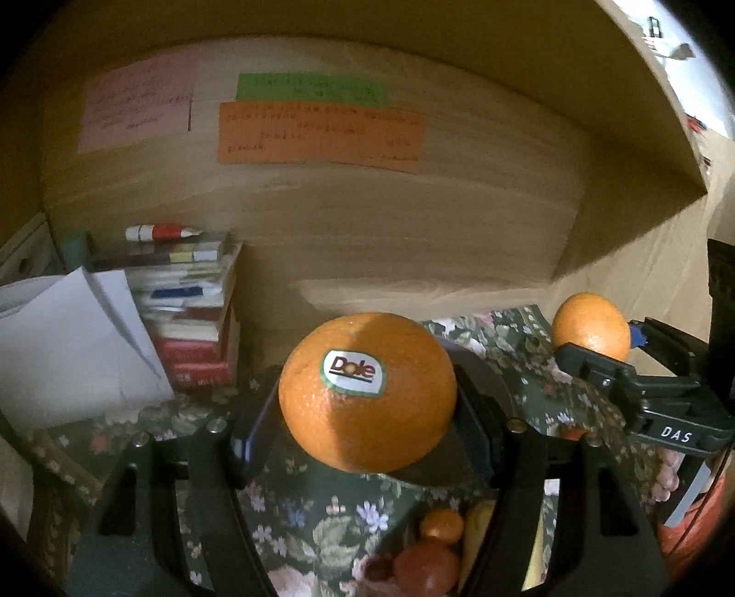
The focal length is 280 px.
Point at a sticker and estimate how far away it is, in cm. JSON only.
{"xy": [353, 374], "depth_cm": 8.4}
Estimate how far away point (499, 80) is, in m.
0.214
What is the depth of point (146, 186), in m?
0.203
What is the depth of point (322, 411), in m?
0.081
